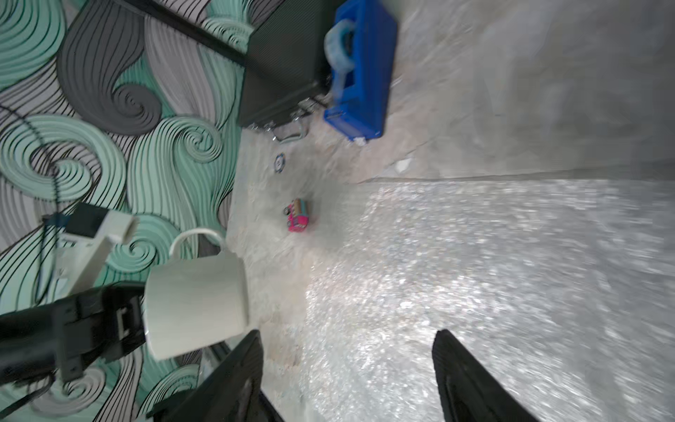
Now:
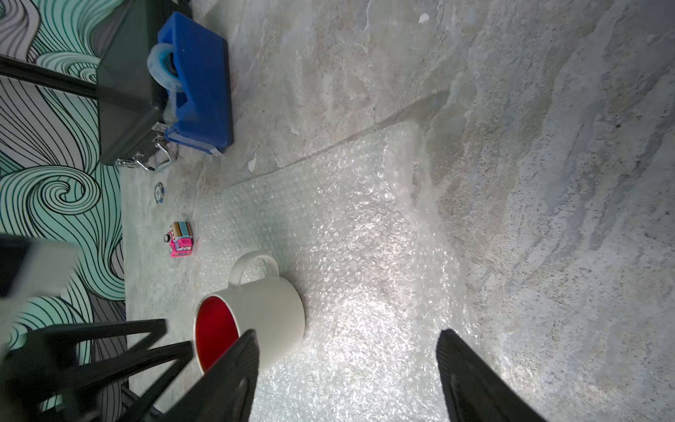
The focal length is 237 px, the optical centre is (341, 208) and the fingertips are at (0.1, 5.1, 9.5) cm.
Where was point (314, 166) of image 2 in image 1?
[509, 191]
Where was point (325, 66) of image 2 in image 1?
[554, 73]
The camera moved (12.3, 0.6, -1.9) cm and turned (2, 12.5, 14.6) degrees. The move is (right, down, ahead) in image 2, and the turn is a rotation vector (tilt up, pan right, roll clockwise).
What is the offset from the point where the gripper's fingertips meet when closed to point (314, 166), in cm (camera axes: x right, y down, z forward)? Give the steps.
In image 1: (509, 191)
Lens distortion: small
Corrected for the turn = (509, 191) rotated by (-2, -12.5, -14.6) degrees = (434, 170)
Parallax in x = 434 - 314 = 120 px
Pixels from centre = 434 - 341 = 93 px
Depth = (focal length × move right - pixels from centre × move ahead) / parallax = (237 × 12.3 - 93 × (-1.9)) / 120 = (2915.1 - (-176.7)) / 120 = 3091.8 / 120 = 25.8 cm
Right of the camera ≈ -3.0 cm
Down from the camera ≈ -4.3 cm
From the fingertips = (right, down, depth) - fingertips = (-3.0, -4.3, 25.8) - (0.1, 5.1, 9.5) = (-3.1, -9.4, 16.3) cm
Between the fingers? no
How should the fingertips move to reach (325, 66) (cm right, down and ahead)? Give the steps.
In image 1: (554, 73)
Lens distortion: small
Corrected for the turn = (554, 73) rotated by (-2, -12.5, -14.6) degrees = (441, 65)
Parallax in x = 441 - 325 = 116 px
Pixels from centre = 441 - 341 = 100 px
Depth = (focal length × move right - pixels from centre × move ahead) / parallax = (237 × 12.3 - 100 × (-1.9)) / 116 = (2915.1 - (-190)) / 116 = 3105.1 / 116 = 26.8 cm
Right of the camera ≈ -1.9 cm
Down from the camera ≈ -15.0 cm
From the fingertips = (right, down, depth) - fingertips = (-1.9, -15.0, 26.8) - (0.1, 5.1, 9.5) = (-2.0, -20.1, 17.3) cm
Between the fingers? no
